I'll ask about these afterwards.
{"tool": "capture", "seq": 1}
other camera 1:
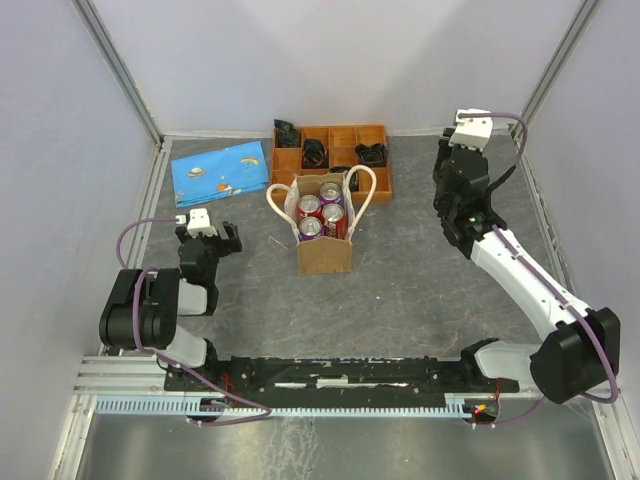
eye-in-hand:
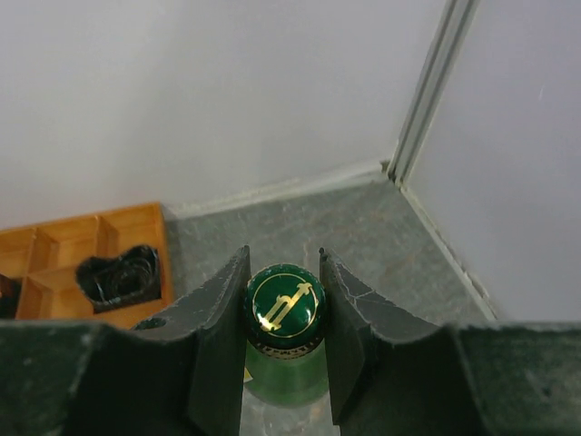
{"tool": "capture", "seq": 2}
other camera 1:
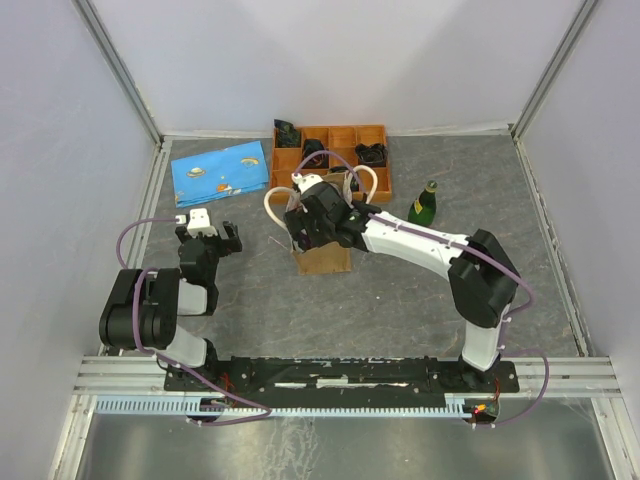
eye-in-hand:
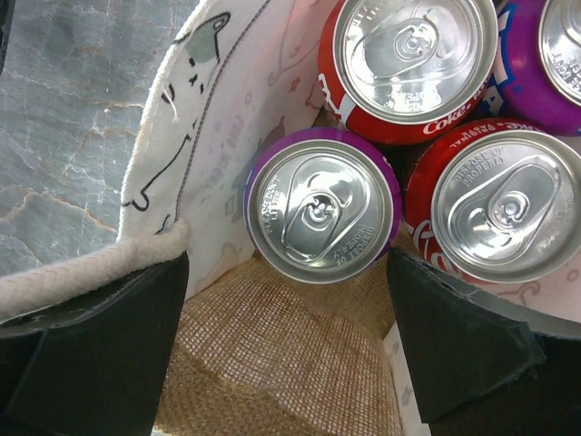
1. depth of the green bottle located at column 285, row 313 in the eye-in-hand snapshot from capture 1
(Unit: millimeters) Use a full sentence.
The green bottle located at column 285, row 313 in the eye-in-hand snapshot from capture 1 has a depth from the camera of 104 mm.
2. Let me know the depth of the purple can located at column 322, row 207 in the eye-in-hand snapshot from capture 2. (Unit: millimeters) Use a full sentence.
Along the camera's viewing axis, the purple can located at column 322, row 207 in the eye-in-hand snapshot from capture 2 is 129 mm out.
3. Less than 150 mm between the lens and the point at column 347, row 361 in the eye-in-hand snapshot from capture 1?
Yep
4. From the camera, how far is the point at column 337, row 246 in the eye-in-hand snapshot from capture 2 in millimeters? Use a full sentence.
The point at column 337, row 246 in the eye-in-hand snapshot from capture 2 is at a depth of 132 mm.
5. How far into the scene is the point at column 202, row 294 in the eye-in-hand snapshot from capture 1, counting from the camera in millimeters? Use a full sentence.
From where the picture was taken, the point at column 202, row 294 in the eye-in-hand snapshot from capture 1 is about 94 mm away.
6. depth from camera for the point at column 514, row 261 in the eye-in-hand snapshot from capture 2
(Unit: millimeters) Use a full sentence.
The photo places the point at column 514, row 261 in the eye-in-hand snapshot from capture 2 at a depth of 125 mm.
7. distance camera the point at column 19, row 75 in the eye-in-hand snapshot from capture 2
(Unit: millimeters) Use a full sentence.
The point at column 19, row 75 in the eye-in-hand snapshot from capture 2 has a depth from the camera of 259 mm.
